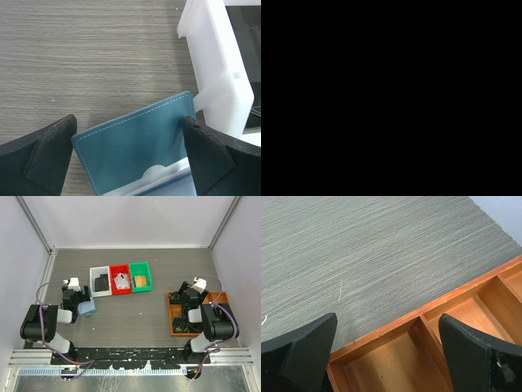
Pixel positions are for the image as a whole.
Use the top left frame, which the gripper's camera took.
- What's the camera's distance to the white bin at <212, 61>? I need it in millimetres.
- About 137 millimetres from the camera.
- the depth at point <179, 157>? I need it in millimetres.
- Approximately 147 millimetres.
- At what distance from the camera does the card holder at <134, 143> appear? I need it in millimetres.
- 135 millimetres from the camera.
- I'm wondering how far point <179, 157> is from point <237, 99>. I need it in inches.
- I'd say 2.7 inches.
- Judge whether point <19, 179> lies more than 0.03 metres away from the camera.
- yep
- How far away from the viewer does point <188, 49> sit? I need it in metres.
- 0.208 metres or so.
